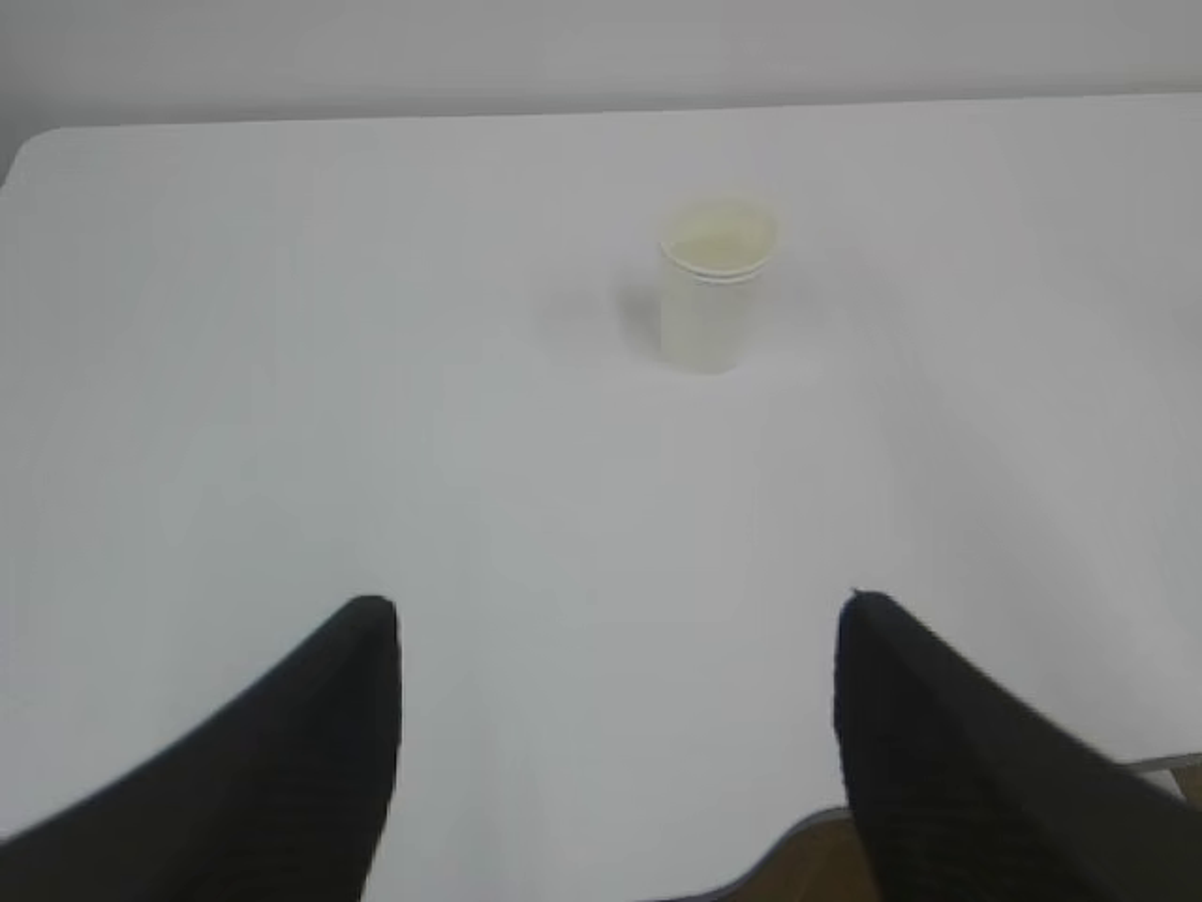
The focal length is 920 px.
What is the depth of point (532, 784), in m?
0.386
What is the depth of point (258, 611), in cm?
43.6
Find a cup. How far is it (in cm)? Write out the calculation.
Position in the image: (716, 243)
Edges: (680, 365), (730, 199)
Size in pixels = √((730 − 680)² + (365 − 199)²) = 173 px
Actual size ≈ 9.9 cm
Distance from the camera = focal length × actual size ÷ size in pixels = 920 × 9.9 ÷ 173 = 52.6 cm
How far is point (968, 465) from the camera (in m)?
0.511
